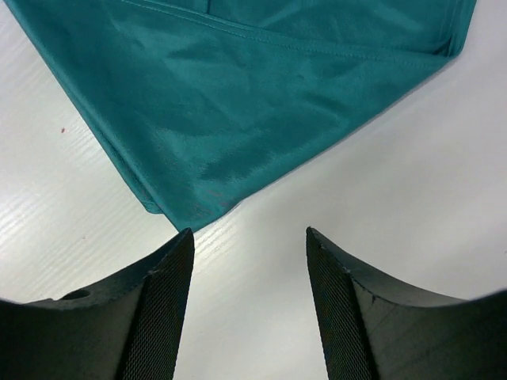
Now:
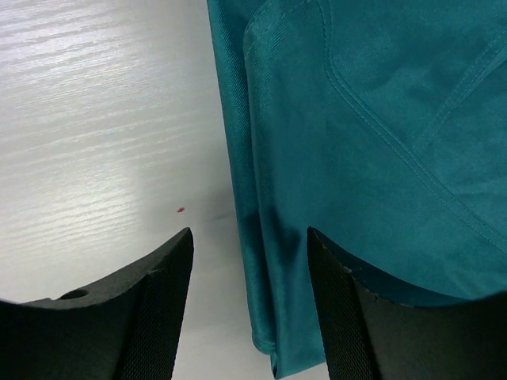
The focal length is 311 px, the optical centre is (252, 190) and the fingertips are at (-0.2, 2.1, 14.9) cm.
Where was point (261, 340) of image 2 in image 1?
[149, 207]
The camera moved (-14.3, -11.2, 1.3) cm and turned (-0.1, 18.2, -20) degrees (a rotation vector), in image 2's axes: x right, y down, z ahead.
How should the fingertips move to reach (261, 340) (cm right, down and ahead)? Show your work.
In image 1: (149, 207)
Lens distortion: small
Corrected for the turn = (149, 207) rotated by (0.1, -18.2, 20) degrees = (24, 147)
Shift in x = 24 - 261 = -237 px
Pixels from centre = 24 - 252 = -228 px
Depth = (focal length × move right - pixels from centre × move ahead) / shift = (311 × (-14.3) - (-228) × 1.3) / (-237) = (-4447.3 - (-296.4)) / (-237) = -4150.9 / (-237) = 17.5 cm
Right of the camera = (x - centre x) × depth / focal length = (261 - 252) × 17.5 / 311 = 0.5 cm
Down from the camera = (y - centre y) × depth / focal length = (340 - 190) × 17.5 / 311 = 8.4 cm
From the fingertips = (right, down, depth) - fingertips = (0.5, 8.4, 17.5) - (-0.2, 2.1, 14.9) = (0.7, 6.3, 2.6) cm
Between the fingers? no
